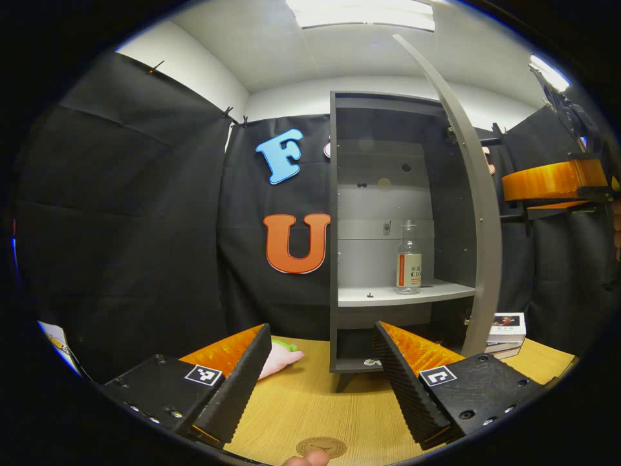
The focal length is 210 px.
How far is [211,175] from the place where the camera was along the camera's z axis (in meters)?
0.95

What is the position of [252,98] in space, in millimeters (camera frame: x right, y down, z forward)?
(-669, -1657, 1738)

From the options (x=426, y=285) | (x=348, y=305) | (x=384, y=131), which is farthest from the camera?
(x=384, y=131)

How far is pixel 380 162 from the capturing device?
2.333ft

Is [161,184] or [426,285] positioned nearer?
[426,285]

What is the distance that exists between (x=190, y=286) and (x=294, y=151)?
91.7 centimetres

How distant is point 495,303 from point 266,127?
4.510 feet

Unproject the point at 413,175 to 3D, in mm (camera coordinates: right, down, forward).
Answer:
(385, -251, 682)

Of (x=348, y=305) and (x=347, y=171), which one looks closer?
(x=348, y=305)

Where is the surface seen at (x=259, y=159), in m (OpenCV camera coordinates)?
(-0.286, -0.458, 1.055)

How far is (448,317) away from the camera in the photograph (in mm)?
475

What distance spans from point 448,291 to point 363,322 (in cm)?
35.8

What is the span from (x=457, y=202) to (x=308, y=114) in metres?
1.04

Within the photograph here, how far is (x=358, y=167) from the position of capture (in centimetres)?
72.3

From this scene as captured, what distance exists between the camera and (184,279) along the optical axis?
0.78 meters

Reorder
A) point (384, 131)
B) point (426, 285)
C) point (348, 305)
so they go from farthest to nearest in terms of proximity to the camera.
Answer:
point (384, 131), point (426, 285), point (348, 305)

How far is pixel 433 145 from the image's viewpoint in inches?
22.63

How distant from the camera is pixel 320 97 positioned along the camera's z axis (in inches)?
60.16

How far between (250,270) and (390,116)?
915 millimetres

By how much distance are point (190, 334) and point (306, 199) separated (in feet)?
3.04

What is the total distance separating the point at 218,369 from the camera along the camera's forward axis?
78mm

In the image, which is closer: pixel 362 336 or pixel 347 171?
pixel 362 336

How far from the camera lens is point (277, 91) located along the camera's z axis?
1669 mm
